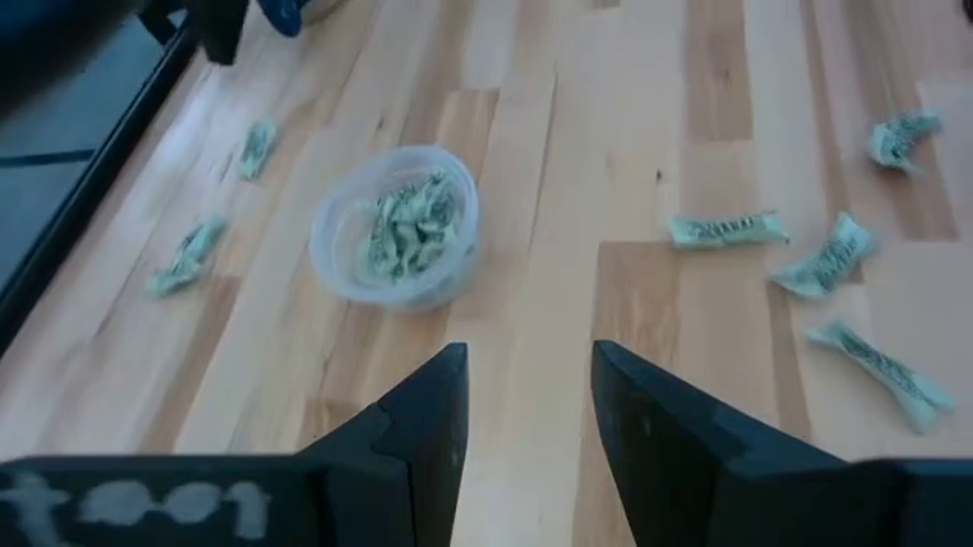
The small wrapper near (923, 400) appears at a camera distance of 21.3 centimetres.
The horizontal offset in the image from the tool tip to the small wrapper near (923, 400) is 17.9 centimetres right.
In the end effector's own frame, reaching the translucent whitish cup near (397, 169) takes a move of 7.0 centimetres left, 1.4 centimetres up and 22.4 centimetres forward.
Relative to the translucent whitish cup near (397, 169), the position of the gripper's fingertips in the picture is lower.
